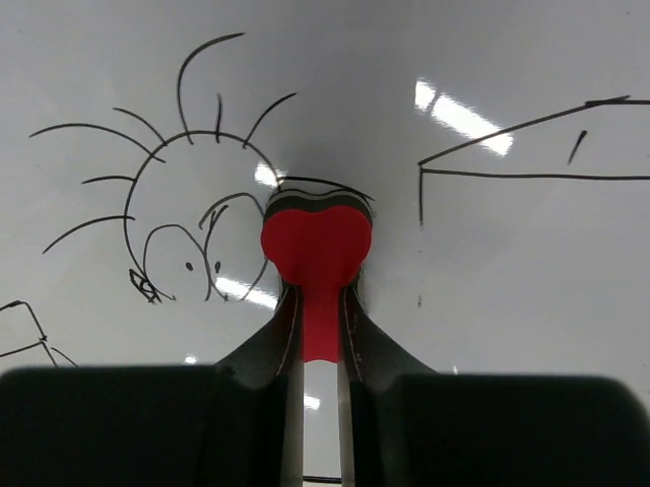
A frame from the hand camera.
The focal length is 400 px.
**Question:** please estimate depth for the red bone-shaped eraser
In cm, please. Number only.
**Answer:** 13.5

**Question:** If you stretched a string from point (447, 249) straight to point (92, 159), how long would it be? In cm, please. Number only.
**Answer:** 13.7

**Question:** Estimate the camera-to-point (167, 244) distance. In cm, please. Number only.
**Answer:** 16.3

